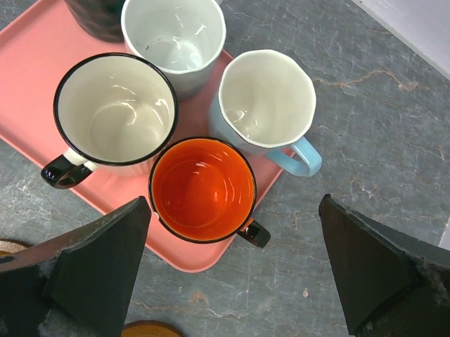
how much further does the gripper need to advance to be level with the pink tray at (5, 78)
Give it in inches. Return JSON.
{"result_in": 6.9}
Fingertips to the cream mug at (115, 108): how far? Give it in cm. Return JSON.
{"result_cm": 22.3}
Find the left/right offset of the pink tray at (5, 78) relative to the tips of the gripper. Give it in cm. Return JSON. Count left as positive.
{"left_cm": 22.6}
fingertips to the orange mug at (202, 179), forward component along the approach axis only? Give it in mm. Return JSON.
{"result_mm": 119}
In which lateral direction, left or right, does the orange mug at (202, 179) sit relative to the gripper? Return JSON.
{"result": "left"}
